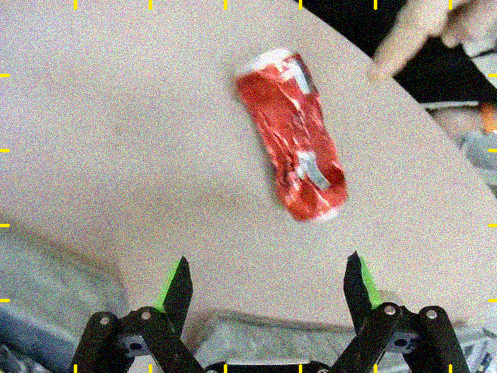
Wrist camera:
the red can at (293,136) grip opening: 5 cm
